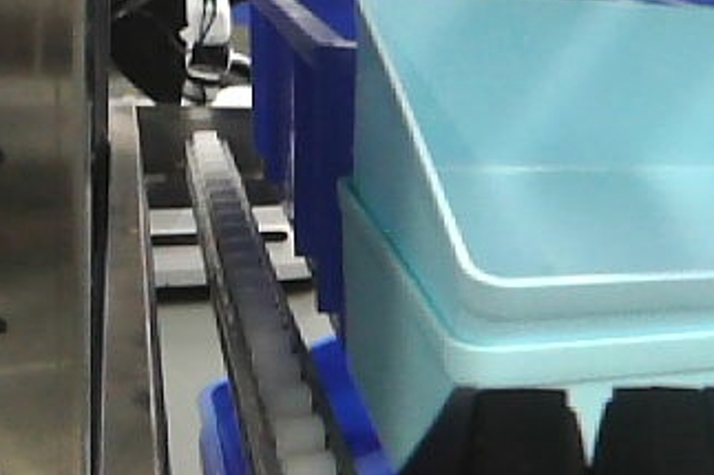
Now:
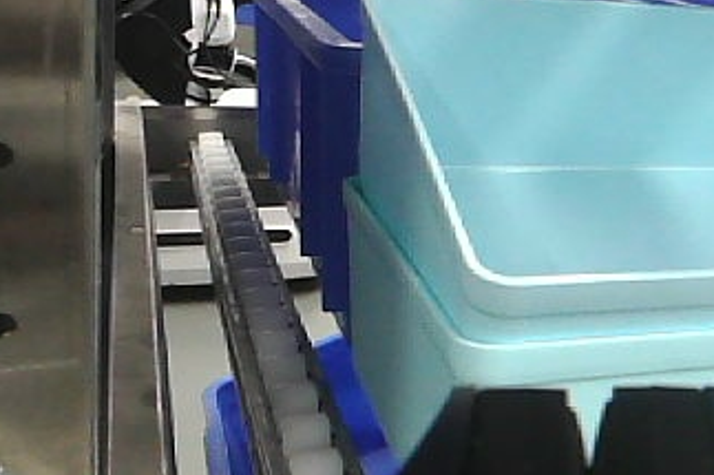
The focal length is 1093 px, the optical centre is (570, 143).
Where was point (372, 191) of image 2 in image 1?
[366, 191]
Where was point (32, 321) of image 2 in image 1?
[23, 323]
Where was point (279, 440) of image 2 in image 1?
[273, 443]
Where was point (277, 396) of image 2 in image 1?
[271, 398]
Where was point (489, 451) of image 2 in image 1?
on the gripper
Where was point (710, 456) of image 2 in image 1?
on the gripper
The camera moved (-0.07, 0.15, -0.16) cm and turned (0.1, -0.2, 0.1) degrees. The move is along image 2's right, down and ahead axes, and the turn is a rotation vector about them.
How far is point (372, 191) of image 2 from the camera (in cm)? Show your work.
In image 1: (366, 191)
Lens distortion: small
With the camera's turn undone = (366, 191) rotated by (-0.1, 0.2, -0.1) degrees = (370, 193)
Disparity in x = 370 - 372 = -2 px, too small to triangulate
Estimated depth ≈ 48.2 cm
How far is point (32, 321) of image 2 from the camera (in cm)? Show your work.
In image 1: (23, 323)
Lens distortion: small
With the camera's turn undone = (23, 323) rotated by (-0.1, 0.2, -0.1) degrees = (28, 326)
Disparity in y = 326 - 321 = 5 px, too small to triangulate
Estimated depth ≈ 26.3 cm
